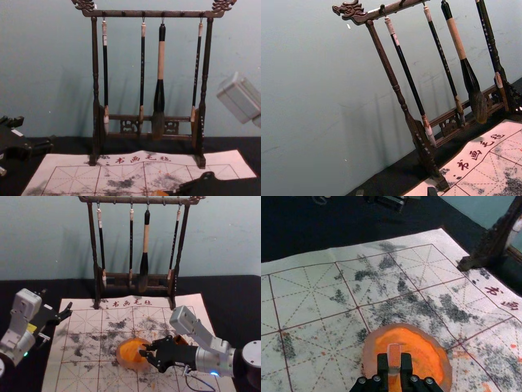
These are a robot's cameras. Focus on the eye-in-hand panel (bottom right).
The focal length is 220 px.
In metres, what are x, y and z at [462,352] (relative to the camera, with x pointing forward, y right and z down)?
(0.267, 0.087, 0.071)

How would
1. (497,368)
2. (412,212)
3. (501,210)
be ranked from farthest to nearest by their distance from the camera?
1. (412,212)
2. (501,210)
3. (497,368)

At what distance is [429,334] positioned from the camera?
0.280 metres

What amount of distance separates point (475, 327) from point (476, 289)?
8.2 cm

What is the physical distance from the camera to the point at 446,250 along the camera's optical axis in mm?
416

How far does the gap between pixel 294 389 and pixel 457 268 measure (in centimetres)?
30.7

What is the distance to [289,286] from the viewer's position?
296 mm

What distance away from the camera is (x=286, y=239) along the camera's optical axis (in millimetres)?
364

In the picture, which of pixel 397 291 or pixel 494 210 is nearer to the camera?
pixel 397 291

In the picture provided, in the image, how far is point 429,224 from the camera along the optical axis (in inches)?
18.84

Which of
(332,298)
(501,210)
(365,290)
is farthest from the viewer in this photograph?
(501,210)

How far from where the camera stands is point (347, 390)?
0.218 m

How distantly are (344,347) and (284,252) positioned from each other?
200 mm

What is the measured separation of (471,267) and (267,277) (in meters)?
0.330

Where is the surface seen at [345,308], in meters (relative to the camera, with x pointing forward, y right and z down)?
(0.288, -0.061, 0.019)

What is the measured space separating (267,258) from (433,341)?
275 mm

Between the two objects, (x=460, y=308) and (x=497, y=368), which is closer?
(x=497, y=368)

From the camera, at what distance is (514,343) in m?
0.280

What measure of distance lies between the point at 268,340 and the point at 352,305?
108 millimetres

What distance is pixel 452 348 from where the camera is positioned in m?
0.270

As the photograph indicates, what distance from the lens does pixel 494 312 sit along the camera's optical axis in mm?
318

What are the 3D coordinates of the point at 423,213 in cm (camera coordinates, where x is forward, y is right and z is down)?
(51.1, 7.6, -19.1)

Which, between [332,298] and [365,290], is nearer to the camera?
[332,298]
